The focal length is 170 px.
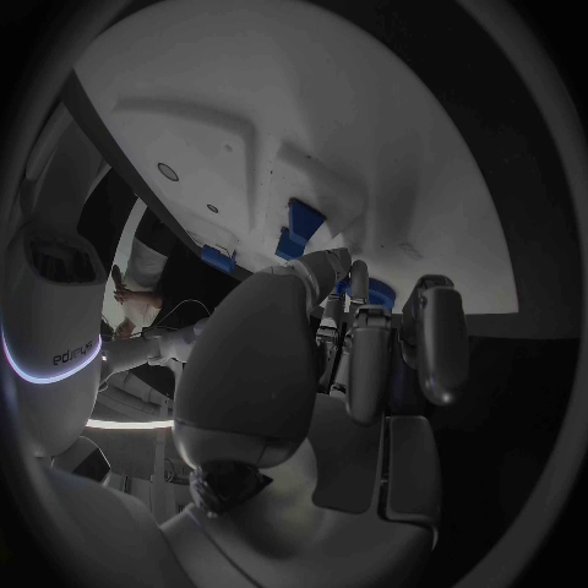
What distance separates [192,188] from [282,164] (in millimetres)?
99

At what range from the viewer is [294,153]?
0.073 m

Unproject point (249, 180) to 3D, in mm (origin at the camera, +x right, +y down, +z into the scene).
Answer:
(-31, -60, 96)

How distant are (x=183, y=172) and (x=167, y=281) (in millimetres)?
1548

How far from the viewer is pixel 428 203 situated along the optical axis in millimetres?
64

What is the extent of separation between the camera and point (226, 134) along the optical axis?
0.063m

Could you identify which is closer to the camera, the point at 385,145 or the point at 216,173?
the point at 385,145

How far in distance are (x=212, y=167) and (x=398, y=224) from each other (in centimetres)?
12.1

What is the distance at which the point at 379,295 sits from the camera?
162 mm

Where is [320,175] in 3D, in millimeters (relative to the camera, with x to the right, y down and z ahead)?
(12, -49, 76)

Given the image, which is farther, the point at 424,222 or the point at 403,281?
the point at 403,281

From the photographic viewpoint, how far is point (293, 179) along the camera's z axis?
0.080 meters

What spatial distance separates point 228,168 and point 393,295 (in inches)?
7.01

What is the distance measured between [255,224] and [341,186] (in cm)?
10.8

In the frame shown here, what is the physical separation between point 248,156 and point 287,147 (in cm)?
2.2

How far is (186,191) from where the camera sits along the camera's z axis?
127 millimetres

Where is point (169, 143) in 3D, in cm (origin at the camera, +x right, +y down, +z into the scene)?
(-8.5, -8.1, 7.3)

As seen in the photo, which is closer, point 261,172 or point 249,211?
point 261,172

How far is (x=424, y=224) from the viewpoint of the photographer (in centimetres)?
7.5

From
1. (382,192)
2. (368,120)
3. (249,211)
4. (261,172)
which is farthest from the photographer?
(249,211)

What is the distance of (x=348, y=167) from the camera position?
2.79 inches

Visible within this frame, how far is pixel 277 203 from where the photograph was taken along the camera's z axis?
0.104 m

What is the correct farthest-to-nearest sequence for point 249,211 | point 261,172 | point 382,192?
point 249,211
point 261,172
point 382,192
